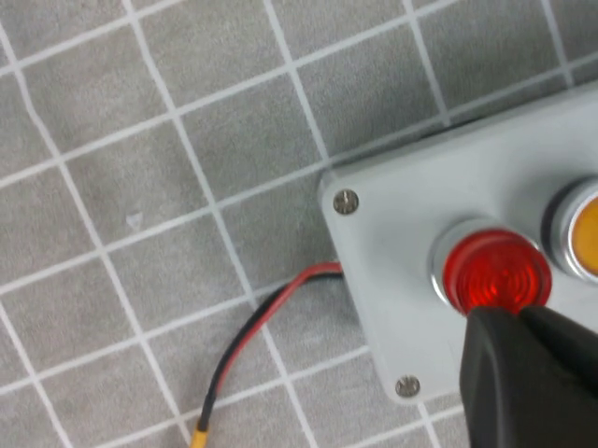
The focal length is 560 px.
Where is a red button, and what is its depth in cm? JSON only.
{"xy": [496, 274], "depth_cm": 13.3}
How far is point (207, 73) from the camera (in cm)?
21.1
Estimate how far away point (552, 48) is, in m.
0.207
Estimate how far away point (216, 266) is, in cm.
22.2
